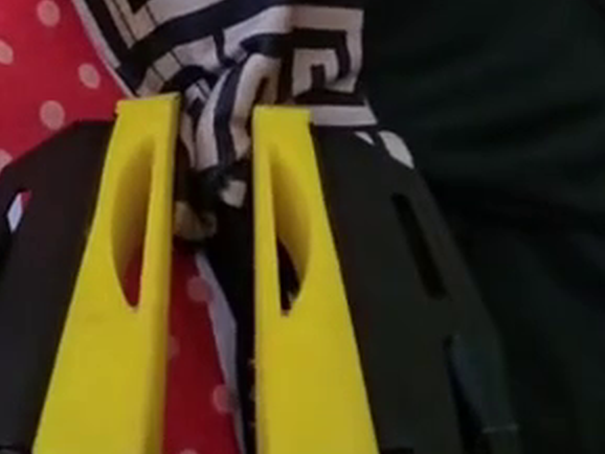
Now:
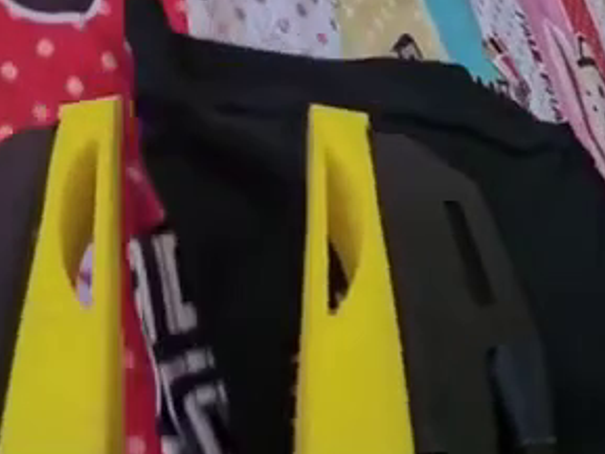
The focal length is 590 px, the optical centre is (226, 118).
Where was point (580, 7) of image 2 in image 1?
out of view
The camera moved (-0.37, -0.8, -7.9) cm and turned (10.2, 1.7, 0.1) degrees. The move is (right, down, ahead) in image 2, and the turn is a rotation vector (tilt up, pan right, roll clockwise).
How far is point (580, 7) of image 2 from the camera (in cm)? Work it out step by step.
Match in image 1: out of view, so can't triangulate
Depth ≈ 72.0 cm
